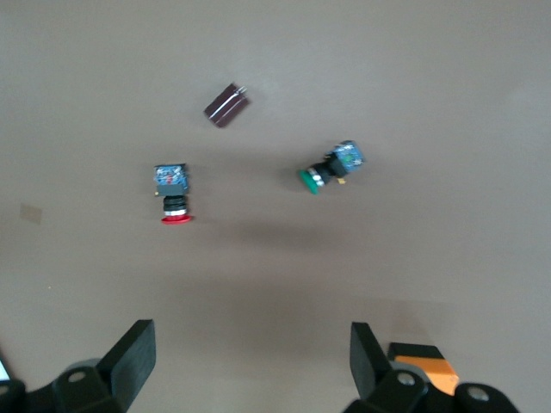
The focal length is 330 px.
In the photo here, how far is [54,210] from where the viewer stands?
46.4 cm

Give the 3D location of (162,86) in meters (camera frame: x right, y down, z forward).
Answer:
(-0.146, -0.154, 0.420)

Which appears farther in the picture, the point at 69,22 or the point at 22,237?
the point at 22,237

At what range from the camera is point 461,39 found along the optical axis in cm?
40.2

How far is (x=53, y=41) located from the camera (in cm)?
40.7

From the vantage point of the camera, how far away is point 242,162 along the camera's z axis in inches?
17.50

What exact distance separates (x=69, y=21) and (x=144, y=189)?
8.67 inches

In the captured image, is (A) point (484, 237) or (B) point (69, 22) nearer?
(B) point (69, 22)

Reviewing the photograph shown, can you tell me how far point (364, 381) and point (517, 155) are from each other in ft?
1.463

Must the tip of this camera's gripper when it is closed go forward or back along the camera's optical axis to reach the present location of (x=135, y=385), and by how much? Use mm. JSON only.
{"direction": "back", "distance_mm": 34}

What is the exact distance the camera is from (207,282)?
1.613 ft

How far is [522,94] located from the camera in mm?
418

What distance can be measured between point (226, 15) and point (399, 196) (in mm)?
318

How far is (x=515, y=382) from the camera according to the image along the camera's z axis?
534 mm

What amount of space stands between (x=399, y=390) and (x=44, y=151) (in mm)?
507

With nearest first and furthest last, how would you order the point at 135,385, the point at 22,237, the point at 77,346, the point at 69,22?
the point at 135,385, the point at 69,22, the point at 22,237, the point at 77,346

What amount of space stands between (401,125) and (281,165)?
16.3cm

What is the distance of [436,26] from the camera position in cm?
39.8

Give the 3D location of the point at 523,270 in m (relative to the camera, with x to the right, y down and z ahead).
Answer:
(0.359, 0.092, 0.482)

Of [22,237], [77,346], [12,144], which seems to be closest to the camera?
[12,144]

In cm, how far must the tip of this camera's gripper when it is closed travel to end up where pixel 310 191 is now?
30.6

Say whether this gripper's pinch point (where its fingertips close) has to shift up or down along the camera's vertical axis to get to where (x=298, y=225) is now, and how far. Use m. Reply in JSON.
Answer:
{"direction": "up", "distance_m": 0.035}

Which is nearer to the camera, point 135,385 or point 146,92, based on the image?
point 135,385

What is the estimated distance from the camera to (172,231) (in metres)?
0.472

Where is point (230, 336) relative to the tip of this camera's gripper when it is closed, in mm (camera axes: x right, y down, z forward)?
(-63, 141, 352)

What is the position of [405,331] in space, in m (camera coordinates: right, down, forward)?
(0.198, 0.191, 0.511)

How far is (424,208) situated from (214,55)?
1.123ft
